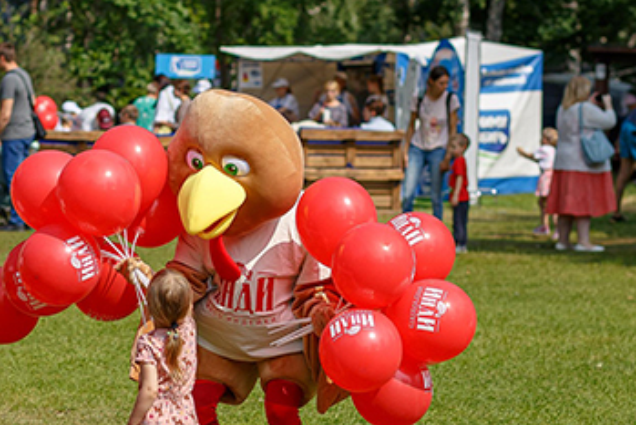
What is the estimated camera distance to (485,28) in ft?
143

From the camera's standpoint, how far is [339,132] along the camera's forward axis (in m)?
17.2

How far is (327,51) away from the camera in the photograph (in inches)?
1030

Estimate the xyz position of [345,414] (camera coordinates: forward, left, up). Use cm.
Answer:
(819, -17, -126)

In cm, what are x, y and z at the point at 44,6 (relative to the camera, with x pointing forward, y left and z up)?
(3429, 716, 541)

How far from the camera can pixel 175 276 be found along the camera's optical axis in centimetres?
521

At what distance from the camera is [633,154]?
2090 cm

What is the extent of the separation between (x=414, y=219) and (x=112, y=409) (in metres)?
3.01

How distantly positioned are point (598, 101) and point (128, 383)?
16.5 metres

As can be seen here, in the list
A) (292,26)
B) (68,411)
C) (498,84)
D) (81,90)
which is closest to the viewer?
(68,411)

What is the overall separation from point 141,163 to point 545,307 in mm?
7295

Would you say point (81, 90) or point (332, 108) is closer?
point (332, 108)

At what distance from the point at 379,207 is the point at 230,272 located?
1181 centimetres

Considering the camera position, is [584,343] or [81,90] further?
[81,90]

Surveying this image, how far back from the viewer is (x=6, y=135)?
52.5ft

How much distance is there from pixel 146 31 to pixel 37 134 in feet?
57.7

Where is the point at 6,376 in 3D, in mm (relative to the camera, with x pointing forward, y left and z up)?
(8664, 2085, -1098)

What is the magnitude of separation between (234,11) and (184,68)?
12791 mm

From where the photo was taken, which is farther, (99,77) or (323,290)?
(99,77)

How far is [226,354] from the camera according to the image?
5.82m

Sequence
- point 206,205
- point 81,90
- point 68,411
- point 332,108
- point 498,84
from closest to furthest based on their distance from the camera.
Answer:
1. point 206,205
2. point 68,411
3. point 332,108
4. point 498,84
5. point 81,90

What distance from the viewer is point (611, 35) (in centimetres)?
4271

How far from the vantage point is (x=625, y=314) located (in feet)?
39.3
